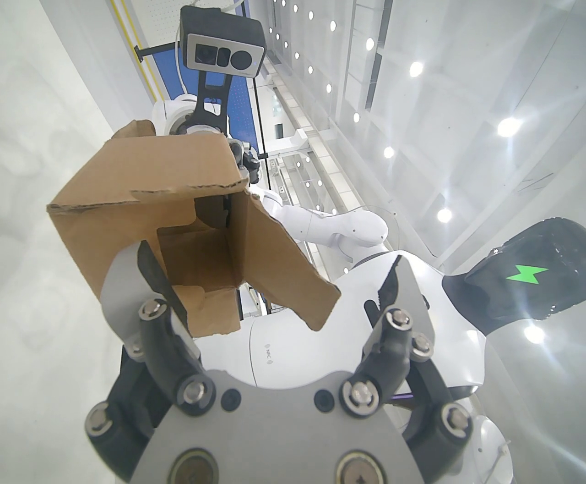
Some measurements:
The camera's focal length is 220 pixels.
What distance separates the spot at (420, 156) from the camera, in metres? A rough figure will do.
3.78 m
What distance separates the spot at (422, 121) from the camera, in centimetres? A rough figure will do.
357 cm
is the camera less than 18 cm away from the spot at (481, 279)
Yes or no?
No
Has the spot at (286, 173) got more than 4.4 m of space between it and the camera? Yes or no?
Yes
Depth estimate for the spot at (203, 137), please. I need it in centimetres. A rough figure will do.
15 cm
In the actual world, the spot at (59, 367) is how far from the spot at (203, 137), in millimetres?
322 mm
